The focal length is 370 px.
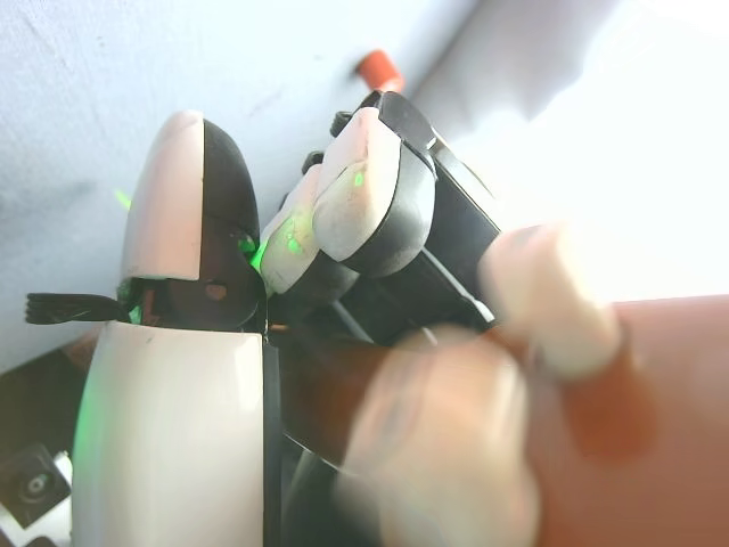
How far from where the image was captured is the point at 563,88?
347mm

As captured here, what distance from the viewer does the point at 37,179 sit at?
9.82 inches

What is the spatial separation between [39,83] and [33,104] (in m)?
0.015

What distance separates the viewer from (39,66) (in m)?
0.186

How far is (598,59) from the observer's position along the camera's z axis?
1.035ft

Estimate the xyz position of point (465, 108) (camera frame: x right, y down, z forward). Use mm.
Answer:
(87, -210, 432)

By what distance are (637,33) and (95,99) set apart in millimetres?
388

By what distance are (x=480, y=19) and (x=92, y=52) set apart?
33.7 centimetres

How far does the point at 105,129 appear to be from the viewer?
0.248 m

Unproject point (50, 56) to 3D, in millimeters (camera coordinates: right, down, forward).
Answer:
(-173, -120, 185)

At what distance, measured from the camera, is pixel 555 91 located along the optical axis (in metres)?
0.354

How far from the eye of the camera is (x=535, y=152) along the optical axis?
15.77 inches

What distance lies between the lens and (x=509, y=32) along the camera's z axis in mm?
355

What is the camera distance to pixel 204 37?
0.753 ft

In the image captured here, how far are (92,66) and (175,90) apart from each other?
0.054 m

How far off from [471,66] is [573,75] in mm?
113

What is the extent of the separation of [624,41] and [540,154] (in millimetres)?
119

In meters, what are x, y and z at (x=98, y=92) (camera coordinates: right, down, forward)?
(-0.174, -0.119, 0.220)
